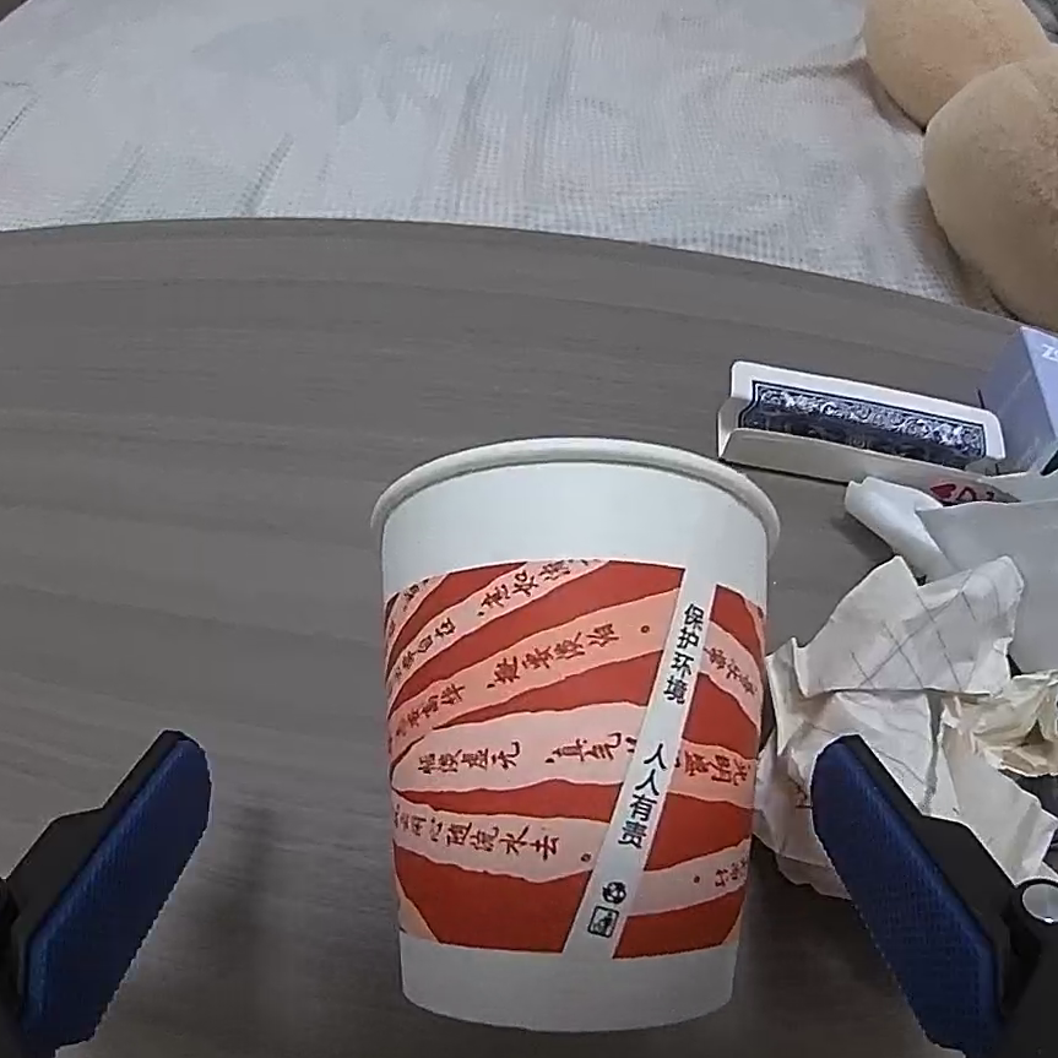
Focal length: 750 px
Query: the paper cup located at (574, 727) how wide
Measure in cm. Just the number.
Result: 5.6
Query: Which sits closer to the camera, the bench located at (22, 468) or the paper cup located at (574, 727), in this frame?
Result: paper cup
